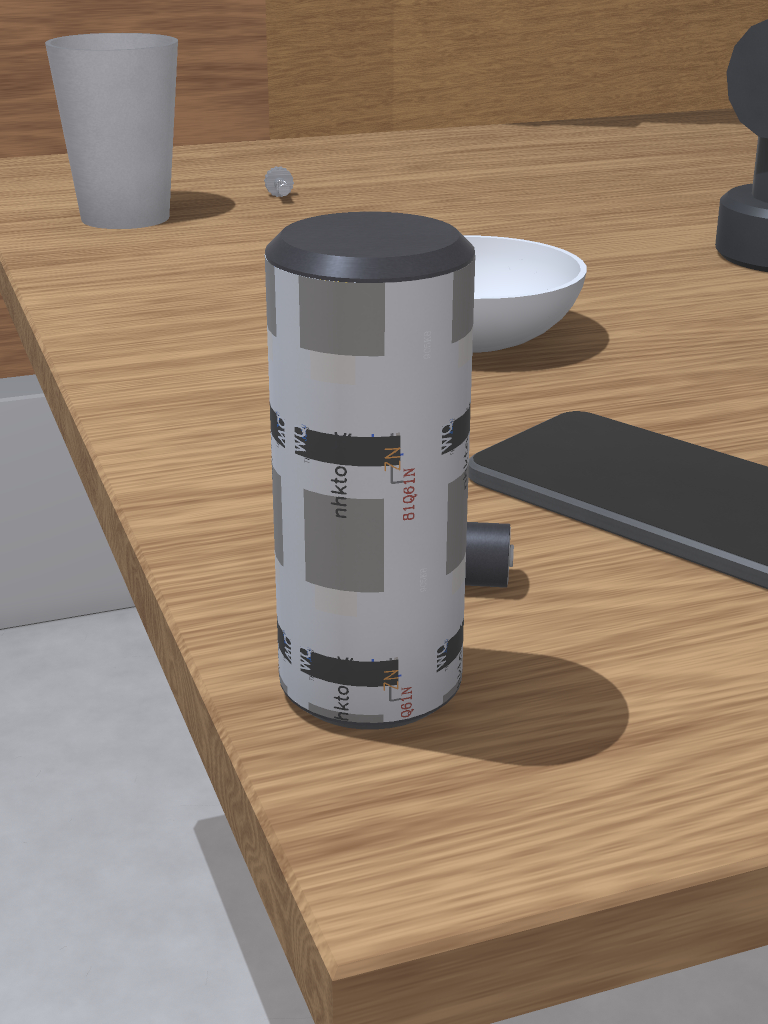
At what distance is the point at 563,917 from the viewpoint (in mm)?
331

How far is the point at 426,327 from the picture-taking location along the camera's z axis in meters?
0.346

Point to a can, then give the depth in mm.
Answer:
(370, 461), 358 mm

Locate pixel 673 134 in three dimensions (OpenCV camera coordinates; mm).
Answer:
(236, -308, 1165)

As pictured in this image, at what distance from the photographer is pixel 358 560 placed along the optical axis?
1.213 ft

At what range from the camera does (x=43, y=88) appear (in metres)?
2.391

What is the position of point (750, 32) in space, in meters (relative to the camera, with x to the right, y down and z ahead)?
(0.198, -0.259, 0.772)

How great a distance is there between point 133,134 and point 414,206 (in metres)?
0.192

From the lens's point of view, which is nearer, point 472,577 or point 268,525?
point 472,577

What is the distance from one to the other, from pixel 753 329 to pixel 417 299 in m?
0.414

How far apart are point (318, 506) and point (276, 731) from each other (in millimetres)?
70

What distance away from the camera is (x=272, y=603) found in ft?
1.514

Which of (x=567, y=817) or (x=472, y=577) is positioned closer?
(x=567, y=817)

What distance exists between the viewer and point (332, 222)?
1.211ft

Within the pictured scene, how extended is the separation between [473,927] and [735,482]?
0.828 ft

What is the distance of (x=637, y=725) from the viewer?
0.399 m

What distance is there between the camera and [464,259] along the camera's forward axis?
351 mm

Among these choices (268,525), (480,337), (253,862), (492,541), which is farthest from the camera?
(480,337)
